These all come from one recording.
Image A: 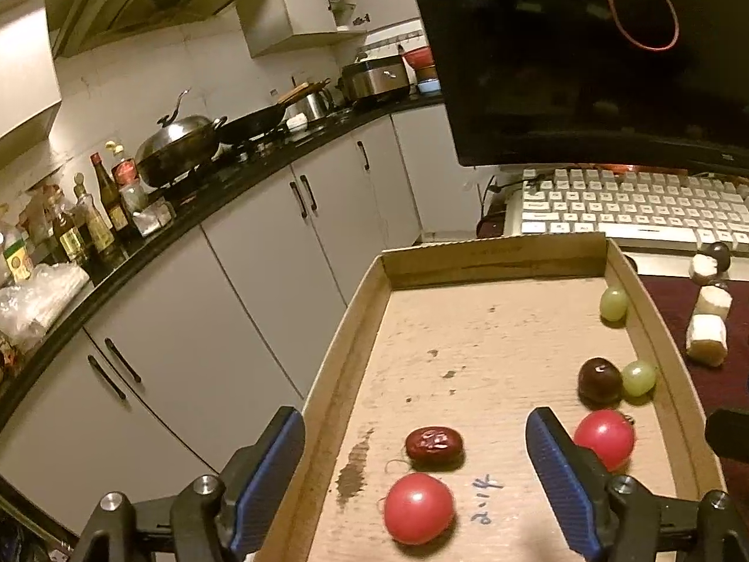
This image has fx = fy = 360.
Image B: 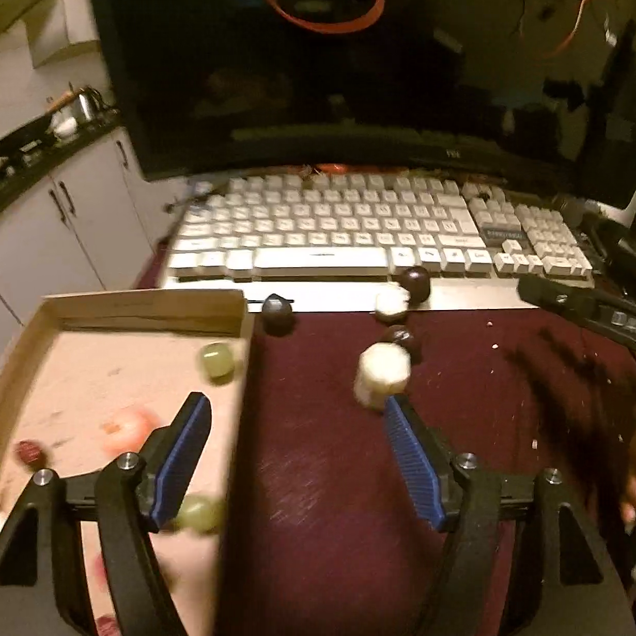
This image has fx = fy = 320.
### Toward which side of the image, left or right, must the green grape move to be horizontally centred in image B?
Right.

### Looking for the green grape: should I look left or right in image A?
Right.

